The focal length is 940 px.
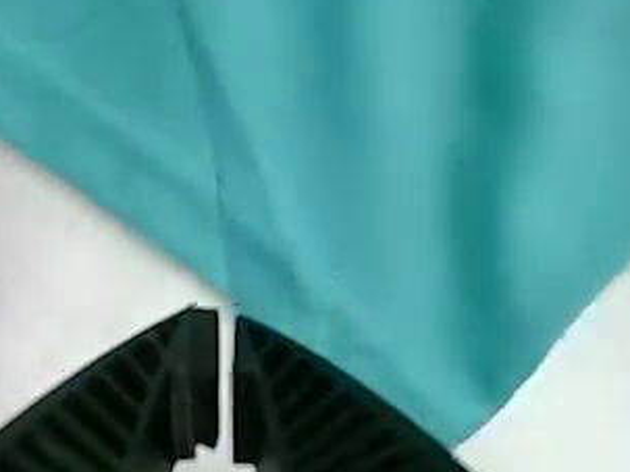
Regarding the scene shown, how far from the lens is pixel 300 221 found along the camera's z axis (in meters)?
0.21

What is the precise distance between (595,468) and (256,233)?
0.10m

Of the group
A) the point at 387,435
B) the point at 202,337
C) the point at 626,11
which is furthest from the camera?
the point at 626,11

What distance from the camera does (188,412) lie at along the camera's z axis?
0.388 ft

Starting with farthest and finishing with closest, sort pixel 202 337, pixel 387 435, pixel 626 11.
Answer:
pixel 626 11 → pixel 202 337 → pixel 387 435

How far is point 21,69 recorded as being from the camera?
0.654ft

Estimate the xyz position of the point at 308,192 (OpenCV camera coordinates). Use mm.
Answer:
(-1, -10, 209)

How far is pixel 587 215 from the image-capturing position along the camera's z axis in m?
0.21

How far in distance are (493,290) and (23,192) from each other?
109 millimetres

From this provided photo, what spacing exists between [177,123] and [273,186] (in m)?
0.03

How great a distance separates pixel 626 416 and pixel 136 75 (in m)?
0.14

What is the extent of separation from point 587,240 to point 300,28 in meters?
0.08

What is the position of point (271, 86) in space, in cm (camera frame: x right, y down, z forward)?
(-0.9, -3.2, 20.1)

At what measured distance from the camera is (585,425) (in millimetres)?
228

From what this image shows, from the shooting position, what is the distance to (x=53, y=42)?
19.8 centimetres

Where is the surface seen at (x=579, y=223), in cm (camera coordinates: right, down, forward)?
(5.8, -0.3, 21.1)

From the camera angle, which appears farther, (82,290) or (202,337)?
(82,290)

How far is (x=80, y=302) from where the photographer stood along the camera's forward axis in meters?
0.22

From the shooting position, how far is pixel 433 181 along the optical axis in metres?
0.21

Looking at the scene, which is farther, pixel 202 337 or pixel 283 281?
pixel 283 281

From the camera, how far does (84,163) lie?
0.678ft
